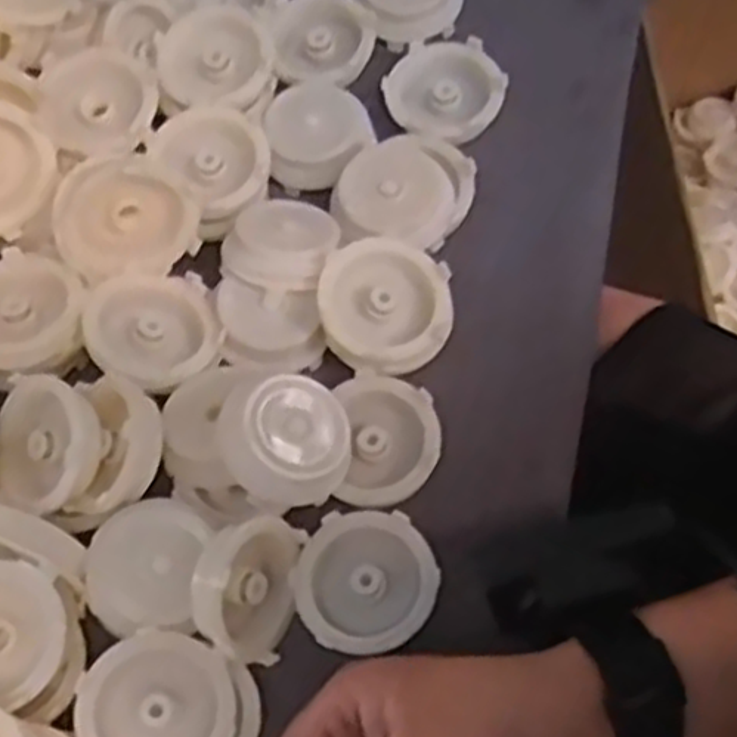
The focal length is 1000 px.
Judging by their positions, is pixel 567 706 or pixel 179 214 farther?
pixel 179 214

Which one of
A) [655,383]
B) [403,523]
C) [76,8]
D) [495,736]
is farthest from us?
[655,383]

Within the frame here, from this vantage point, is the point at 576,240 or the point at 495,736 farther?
the point at 576,240

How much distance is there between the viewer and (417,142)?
45.6cm

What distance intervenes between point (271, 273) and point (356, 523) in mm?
110

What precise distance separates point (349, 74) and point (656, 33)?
69.6 cm

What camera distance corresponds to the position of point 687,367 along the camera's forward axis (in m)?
0.592

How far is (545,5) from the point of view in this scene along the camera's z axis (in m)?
0.511

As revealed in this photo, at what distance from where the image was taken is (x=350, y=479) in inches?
16.09

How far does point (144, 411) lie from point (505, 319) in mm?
167

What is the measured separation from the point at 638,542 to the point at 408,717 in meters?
0.098

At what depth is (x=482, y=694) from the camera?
0.305 metres

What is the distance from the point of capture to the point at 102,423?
0.397 meters

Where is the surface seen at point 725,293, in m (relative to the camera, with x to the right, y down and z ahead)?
(0.339, -0.071, 0.941)

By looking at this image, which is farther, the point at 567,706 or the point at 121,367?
the point at 121,367

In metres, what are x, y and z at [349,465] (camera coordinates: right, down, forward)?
(-0.008, 0.040, 0.410)

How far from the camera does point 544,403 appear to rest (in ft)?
1.420

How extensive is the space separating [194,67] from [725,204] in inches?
26.28

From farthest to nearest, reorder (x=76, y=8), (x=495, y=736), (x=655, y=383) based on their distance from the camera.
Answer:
1. (x=655, y=383)
2. (x=76, y=8)
3. (x=495, y=736)

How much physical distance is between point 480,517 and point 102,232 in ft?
0.641

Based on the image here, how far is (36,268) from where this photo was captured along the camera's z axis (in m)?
0.416

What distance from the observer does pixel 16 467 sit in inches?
15.95

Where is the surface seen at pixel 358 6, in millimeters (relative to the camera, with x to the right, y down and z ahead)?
(-5, -176, 496)
